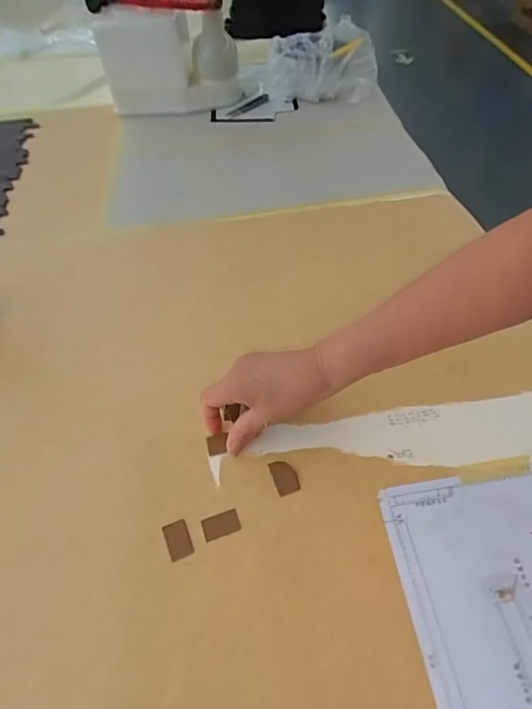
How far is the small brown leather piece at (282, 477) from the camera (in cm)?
43.3
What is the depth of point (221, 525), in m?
0.407
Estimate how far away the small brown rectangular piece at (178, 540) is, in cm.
40.2
